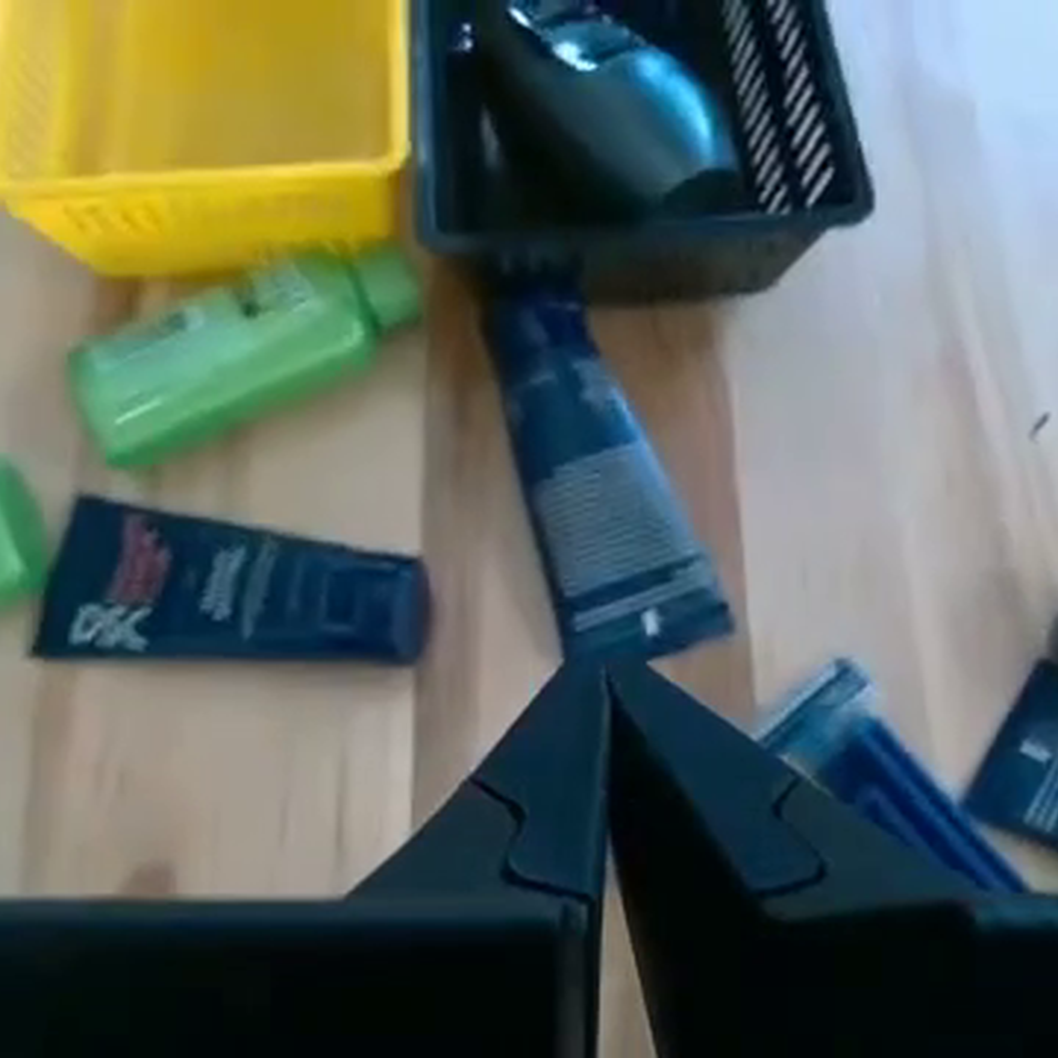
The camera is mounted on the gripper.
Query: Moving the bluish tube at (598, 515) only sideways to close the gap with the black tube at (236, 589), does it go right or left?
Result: left
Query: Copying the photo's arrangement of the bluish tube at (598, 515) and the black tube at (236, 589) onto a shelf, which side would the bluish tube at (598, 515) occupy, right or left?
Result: right
